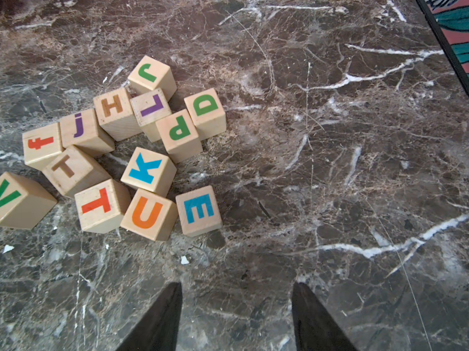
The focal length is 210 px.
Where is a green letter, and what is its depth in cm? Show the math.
Location: (206, 97)
Edges: (194, 108), (215, 99)
Span in the image = √((215 − 194)² + (108 − 99)²) = 23 px
Actual span ≈ 2.0 cm
Depth = focal length × actual span ÷ span in the image = 210 × 2.0 ÷ 23 = 18.3 cm
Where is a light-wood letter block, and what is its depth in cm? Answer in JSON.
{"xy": [15, 202], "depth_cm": 15.8}
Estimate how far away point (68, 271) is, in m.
0.171
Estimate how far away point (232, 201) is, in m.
0.191
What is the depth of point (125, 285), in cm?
16.9
